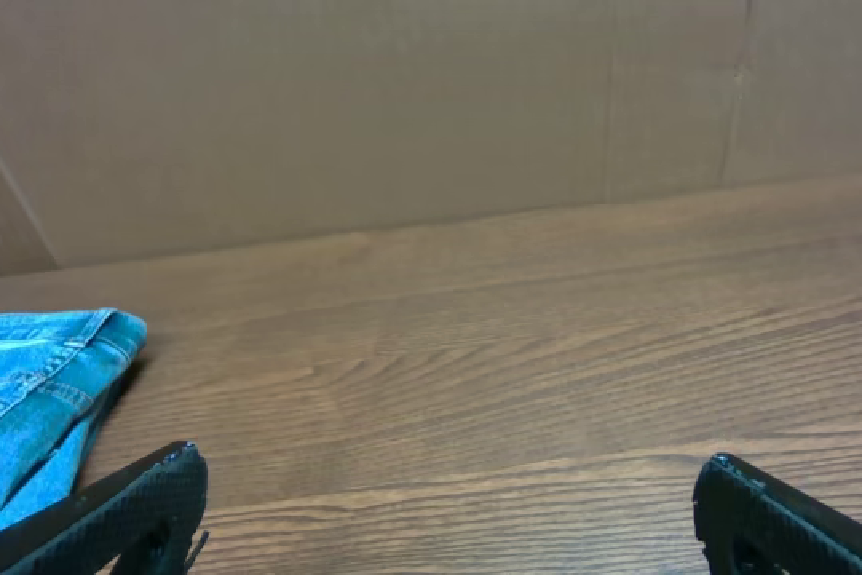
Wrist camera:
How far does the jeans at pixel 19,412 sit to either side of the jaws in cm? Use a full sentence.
Centering the tool tip on the jeans at pixel 19,412 calls for a sideways translation of 26.0cm to the left.
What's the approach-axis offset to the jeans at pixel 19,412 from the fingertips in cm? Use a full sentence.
In the pointing direction, the distance still to close between the jaws and the jeans at pixel 19,412 is 17.2cm.
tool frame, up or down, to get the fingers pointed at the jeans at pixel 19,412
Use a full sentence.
In the tool frame, pointing straight at the jeans at pixel 19,412 requires the gripper to move down.
